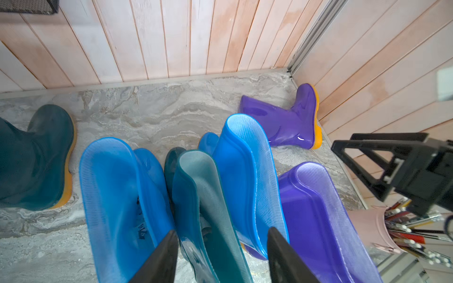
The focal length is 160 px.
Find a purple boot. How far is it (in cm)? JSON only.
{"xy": [291, 128], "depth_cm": 51.1}
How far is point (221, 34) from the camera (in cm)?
50.4
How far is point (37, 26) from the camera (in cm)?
34.2
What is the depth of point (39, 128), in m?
0.351
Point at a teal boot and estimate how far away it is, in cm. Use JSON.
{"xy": [35, 151], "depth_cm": 31.6}
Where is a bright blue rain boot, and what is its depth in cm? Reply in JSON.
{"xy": [112, 164], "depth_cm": 17.0}
